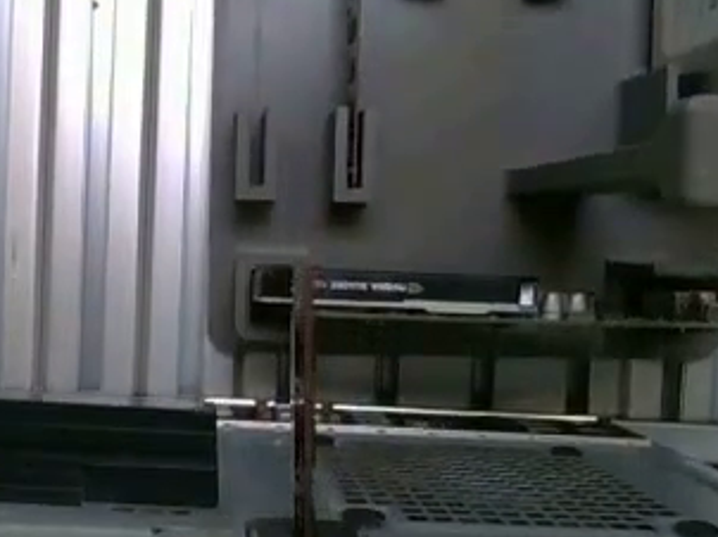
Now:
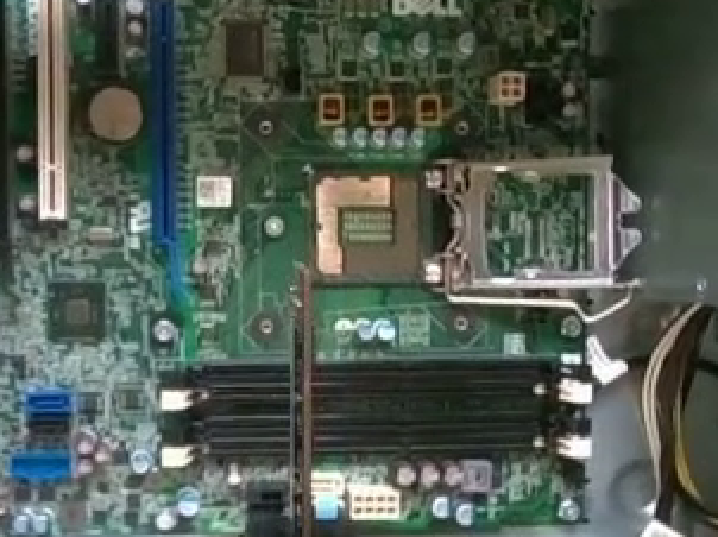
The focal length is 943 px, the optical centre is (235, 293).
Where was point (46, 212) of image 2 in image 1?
out of view
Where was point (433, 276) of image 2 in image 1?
out of view
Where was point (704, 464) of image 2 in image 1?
out of view
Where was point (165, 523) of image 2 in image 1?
out of view
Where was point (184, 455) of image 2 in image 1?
out of view
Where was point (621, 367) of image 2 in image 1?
out of view
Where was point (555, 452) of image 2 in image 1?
out of view
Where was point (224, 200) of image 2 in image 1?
out of view
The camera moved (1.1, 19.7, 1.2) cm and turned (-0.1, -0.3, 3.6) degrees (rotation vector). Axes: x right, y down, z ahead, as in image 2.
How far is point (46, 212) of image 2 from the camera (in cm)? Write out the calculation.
Same point in image 1: out of view, so can't triangulate
Estimated depth ≈ 34.0 cm
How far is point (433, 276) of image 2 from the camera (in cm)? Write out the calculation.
Same point in image 1: out of view, so can't triangulate
Estimated depth ≈ 36.1 cm
